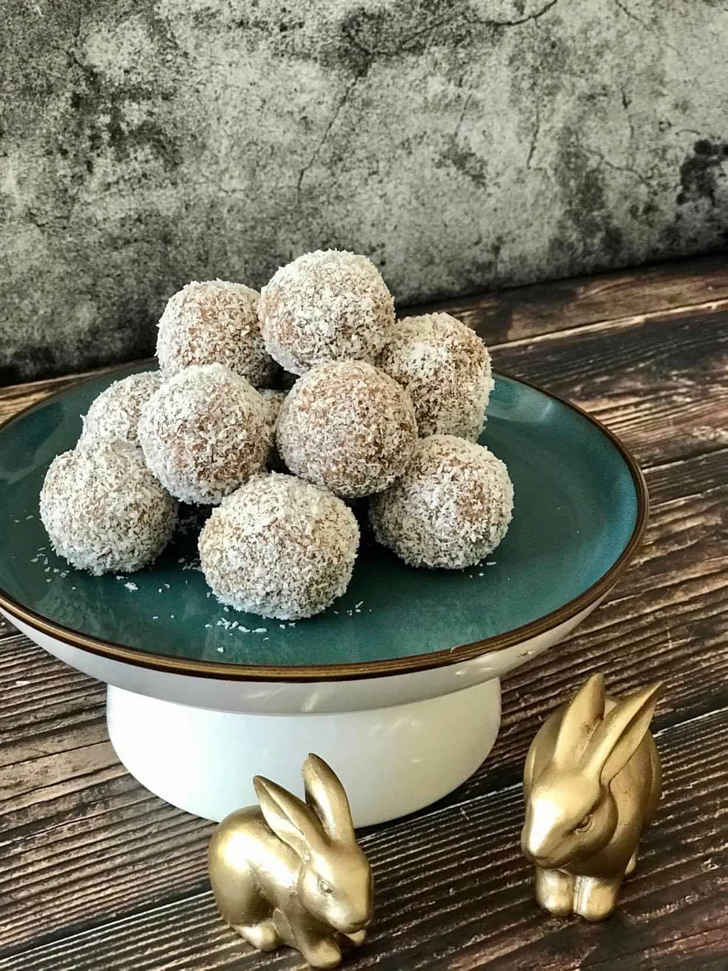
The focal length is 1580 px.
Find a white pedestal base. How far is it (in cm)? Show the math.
Position in the image: (282, 744)
Opposite edges: (118, 753), (491, 744)
Apparent size = sqrt((491 - 118)^2 + (753 - 744)^2) = 373 px
Real size: about 9.7 cm
Depth = focal length * real size / apparent size = 1580 * 9.7 / 373 = 41.1 cm
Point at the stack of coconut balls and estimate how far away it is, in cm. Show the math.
Position in the image: (305, 432)
Opposite edges: (45, 482), (487, 401)
Apparent size = sqrt((487 - 45)^2 + (482 - 401)^2) = 449 px
Real size: about 11.6 cm
Depth = focal length * real size / apparent size = 1580 * 11.6 / 449 = 40.8 cm
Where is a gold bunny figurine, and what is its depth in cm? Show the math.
Position in the image: (589, 797)
Opposite edges: (568, 912), (601, 675)
Apparent size = sqrt((601 - 568)^2 + (912 - 675)^2) = 239 px
Real size: about 5.6 cm
Depth = focal length * real size / apparent size = 1580 * 5.6 / 239 = 37.0 cm
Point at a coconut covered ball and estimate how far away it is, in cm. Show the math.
Position in the image: (279, 547)
Opposite edges: (201, 556), (358, 540)
Apparent size = sqrt((358 - 201)^2 + (556 - 540)^2) = 158 px
Real size: about 3.8 cm
Depth = focal length * real size / apparent size = 1580 * 3.8 / 158 = 38.0 cm
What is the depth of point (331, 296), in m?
0.409
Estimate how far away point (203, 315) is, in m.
0.427
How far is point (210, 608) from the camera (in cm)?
39.5
